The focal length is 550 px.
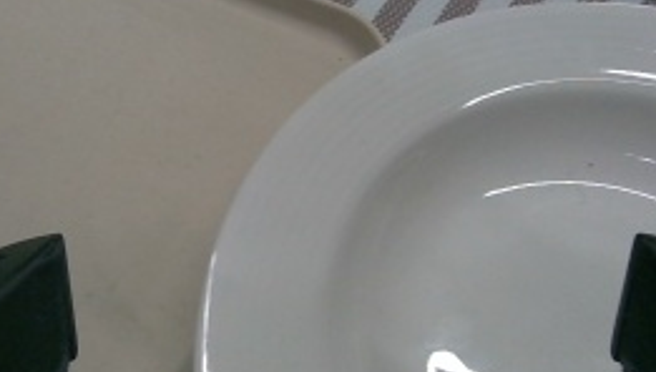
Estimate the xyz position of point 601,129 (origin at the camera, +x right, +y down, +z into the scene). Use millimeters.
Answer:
(84, -17, 175)

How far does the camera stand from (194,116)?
200 millimetres

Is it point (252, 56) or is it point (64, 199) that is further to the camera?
point (252, 56)

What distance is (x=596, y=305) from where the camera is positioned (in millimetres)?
157

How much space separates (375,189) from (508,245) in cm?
4.5

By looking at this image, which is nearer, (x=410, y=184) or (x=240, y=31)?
(x=410, y=184)

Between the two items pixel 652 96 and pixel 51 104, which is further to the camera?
pixel 51 104

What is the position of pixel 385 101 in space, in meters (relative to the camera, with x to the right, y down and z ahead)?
(0.017, -0.025, 0.164)

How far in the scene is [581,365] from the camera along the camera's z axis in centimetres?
14.8

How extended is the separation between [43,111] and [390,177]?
5.33 inches

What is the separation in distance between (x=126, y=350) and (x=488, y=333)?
0.337 ft

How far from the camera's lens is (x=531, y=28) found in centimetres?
17.7

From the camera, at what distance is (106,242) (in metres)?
0.172

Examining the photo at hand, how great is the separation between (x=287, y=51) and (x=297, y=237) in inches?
3.98

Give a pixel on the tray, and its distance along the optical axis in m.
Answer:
[11,106], 0.203 m

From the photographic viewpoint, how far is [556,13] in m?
0.179

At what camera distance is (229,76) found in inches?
8.28

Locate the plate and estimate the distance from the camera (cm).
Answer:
(539,207), 17.1 cm

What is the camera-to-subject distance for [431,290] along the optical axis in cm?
15.7
